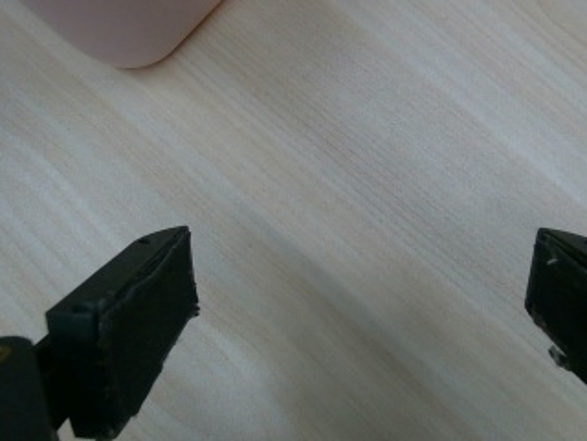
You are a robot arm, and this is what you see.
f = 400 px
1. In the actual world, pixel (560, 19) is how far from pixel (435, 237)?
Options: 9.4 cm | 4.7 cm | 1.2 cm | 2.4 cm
9.4 cm
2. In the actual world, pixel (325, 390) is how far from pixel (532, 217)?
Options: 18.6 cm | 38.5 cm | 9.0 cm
9.0 cm
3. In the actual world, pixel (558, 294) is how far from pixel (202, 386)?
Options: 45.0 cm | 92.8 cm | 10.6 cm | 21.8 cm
10.6 cm
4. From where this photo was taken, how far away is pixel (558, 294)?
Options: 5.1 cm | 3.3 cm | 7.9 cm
7.9 cm
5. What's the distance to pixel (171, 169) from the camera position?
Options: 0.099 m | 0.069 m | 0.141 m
0.141 m
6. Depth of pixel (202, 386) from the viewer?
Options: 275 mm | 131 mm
131 mm
